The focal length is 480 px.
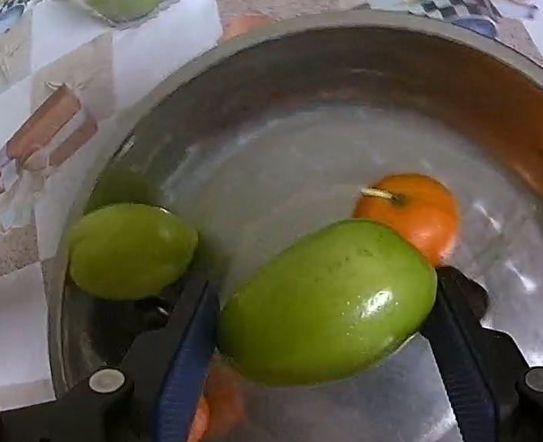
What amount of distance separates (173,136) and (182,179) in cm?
2.0

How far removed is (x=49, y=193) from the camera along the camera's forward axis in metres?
0.241

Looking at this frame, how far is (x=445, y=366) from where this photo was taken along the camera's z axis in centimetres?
10.0

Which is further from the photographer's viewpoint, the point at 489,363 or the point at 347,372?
the point at 347,372

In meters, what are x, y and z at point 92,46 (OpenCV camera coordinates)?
(-0.108, -0.099, 0.254)

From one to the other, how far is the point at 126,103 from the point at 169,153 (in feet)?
0.188

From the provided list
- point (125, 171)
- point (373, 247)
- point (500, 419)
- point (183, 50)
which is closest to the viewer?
point (500, 419)

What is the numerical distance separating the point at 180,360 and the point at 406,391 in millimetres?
106

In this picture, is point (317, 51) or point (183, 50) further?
point (183, 50)

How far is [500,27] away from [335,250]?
0.143 meters

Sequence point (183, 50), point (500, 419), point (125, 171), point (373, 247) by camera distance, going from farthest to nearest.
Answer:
point (183, 50) > point (125, 171) > point (373, 247) > point (500, 419)

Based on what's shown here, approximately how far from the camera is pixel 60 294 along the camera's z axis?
7.33 inches

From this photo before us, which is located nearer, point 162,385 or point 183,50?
point 162,385

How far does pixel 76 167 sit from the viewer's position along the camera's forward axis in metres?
0.238

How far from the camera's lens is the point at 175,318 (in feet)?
0.342

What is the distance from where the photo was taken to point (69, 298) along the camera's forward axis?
188 millimetres

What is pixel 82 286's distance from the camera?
0.177m

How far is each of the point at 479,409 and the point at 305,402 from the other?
10.9 centimetres

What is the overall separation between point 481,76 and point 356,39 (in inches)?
1.96

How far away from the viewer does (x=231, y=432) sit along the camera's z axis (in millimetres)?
185

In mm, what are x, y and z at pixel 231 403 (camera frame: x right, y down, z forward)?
(-18, 76, 187)

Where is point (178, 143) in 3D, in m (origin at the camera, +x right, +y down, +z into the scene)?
(-0.040, -0.032, 0.198)

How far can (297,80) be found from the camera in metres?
0.187
